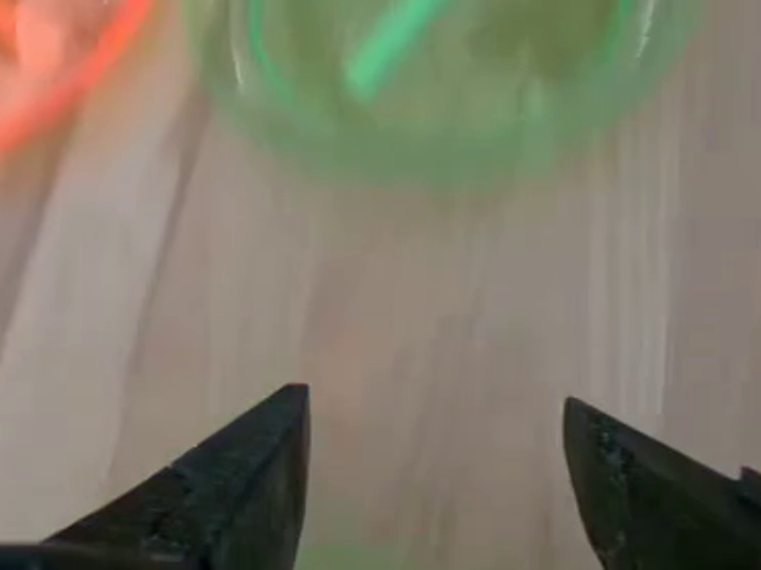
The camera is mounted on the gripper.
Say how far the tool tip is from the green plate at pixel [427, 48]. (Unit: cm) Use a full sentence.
The green plate at pixel [427, 48] lies roughly 13.0 cm from the fingertips.
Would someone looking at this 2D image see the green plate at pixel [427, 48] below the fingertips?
No.
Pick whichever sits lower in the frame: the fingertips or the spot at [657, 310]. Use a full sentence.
In the frame, the fingertips appear lower than the spot at [657, 310].
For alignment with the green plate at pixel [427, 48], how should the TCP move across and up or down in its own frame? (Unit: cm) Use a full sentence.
To line the gripper up with the green plate at pixel [427, 48] in its own frame, it should move 0.8 cm to the right and 5.5 cm up.
